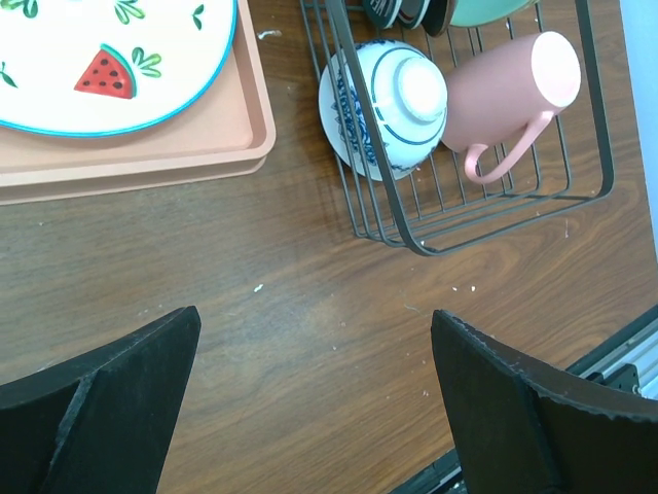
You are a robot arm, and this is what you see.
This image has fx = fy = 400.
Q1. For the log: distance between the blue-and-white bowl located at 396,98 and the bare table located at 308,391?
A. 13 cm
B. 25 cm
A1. B

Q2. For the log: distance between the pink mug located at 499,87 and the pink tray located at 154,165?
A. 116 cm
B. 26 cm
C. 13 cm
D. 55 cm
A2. B

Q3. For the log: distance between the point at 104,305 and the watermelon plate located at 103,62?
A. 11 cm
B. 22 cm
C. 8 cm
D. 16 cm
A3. D

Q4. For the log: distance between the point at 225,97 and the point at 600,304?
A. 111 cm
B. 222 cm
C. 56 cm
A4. C

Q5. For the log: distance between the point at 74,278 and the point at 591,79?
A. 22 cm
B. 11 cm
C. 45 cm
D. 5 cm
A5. C

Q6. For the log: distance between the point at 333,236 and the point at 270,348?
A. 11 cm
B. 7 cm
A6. A

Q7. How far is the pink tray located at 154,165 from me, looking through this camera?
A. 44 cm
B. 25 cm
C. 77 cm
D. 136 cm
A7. B

